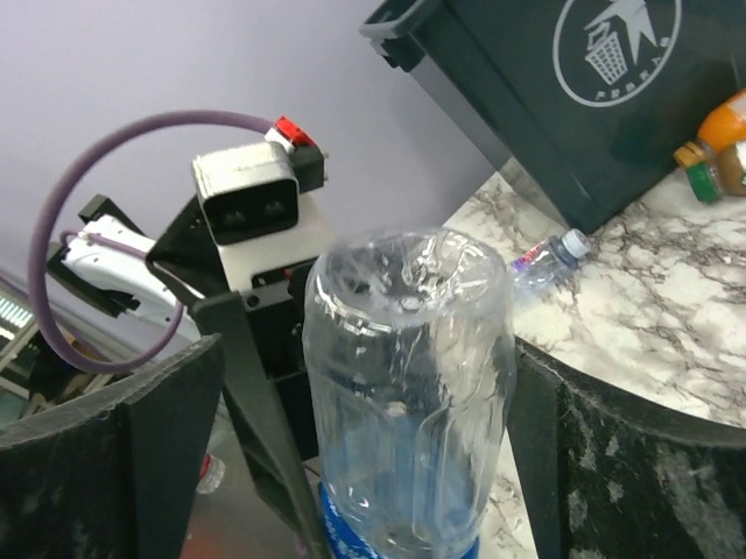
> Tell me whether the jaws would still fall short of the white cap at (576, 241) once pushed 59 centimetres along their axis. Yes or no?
no
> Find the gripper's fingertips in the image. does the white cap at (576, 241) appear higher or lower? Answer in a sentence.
In the image, the white cap at (576, 241) appears higher than the gripper's fingertips.
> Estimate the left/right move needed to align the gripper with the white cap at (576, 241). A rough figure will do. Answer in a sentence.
The left/right displacement of the white cap at (576, 241) relative to the tool tip is 24 centimetres to the right.
